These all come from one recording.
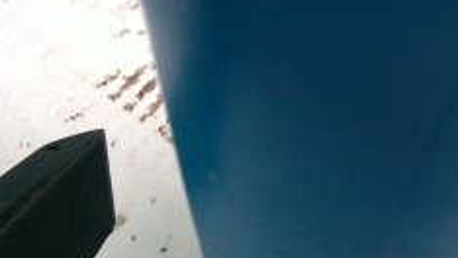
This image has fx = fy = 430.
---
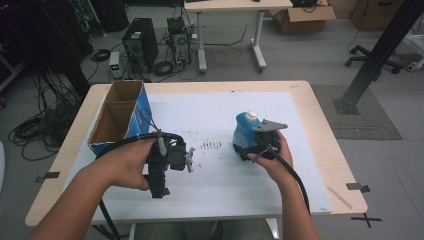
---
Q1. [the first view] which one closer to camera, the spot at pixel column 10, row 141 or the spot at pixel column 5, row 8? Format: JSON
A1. {"estimate": "spot at pixel column 10, row 141"}

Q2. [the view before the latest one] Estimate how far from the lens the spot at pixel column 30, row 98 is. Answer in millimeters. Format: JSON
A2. {"estimate_mm": 221}

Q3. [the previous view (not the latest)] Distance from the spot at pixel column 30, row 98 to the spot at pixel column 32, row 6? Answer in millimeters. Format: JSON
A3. {"estimate_mm": 80}

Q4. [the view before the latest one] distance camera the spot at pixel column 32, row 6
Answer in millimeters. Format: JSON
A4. {"estimate_mm": 270}

